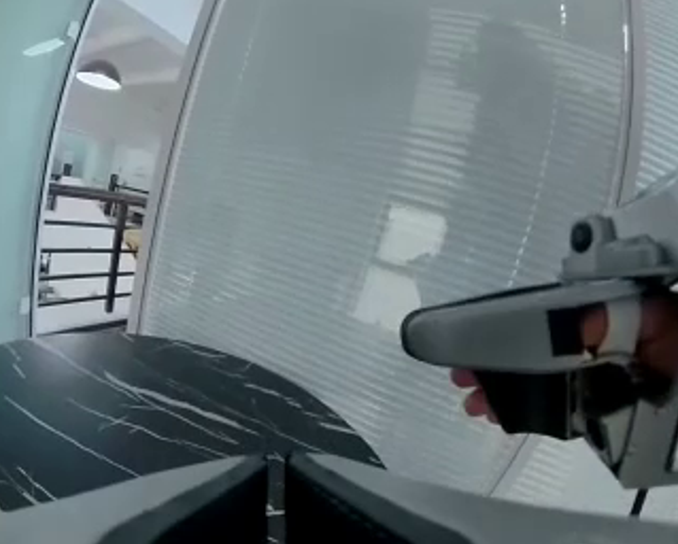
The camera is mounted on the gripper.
In this picture, how far from the camera is the point at column 211, row 168?
32.2 inches.

What's the distance between the point at column 90, row 389 and the table located at column 66, row 402?
Somewhere around 2.0 inches.

distance camera the point at column 385, row 266
26.9 inches from the camera.

Work out how far the point at column 90, row 379 is from the point at column 211, row 168.
The distance is about 24.3 inches.

What is the depth value of the table located at column 66, row 402?
Around 14.1 inches.

Which has the lower depth value, the point at column 90, row 389 or the point at column 528, row 45?
the point at column 90, row 389

Which has the larger distance to the camera, the point at column 90, row 177 or the point at column 90, row 379?
My answer is the point at column 90, row 177.

